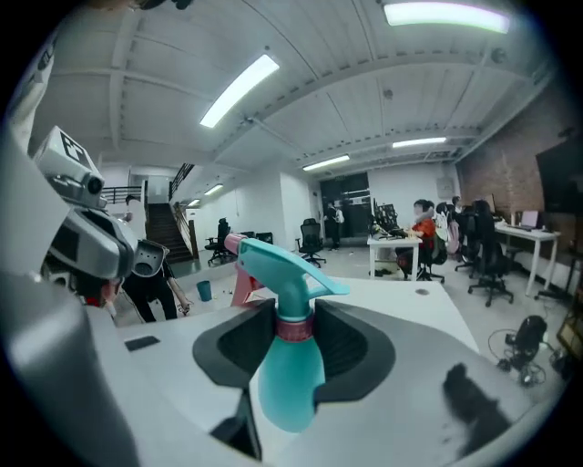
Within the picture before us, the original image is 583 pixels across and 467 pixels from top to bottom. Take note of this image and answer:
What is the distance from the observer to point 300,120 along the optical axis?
6.958 feet

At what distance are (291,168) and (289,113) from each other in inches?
74.40

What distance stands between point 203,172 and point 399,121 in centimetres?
505.6

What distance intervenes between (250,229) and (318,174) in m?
3.075

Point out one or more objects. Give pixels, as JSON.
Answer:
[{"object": "teal spray bottle", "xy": [291, 374]}]

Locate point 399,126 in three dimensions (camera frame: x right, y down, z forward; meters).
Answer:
(2.218, -2.280, 2.041)

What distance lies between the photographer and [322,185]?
506.0 centimetres

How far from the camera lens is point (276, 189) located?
3464mm

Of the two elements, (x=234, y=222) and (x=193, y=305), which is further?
(x=234, y=222)

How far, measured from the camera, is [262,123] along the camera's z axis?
74.30 inches

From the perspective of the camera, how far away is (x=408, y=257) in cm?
147.7

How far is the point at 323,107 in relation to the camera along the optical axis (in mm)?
1778

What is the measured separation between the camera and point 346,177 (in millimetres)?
4623

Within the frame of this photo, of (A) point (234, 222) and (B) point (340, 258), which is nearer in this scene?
(B) point (340, 258)

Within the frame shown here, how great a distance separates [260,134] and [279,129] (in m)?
0.383

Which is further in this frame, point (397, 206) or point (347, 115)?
point (397, 206)

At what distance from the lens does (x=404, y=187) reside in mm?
3632

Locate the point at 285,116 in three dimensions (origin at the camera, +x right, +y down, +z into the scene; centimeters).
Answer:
(-16.2, -203.9, 195.9)
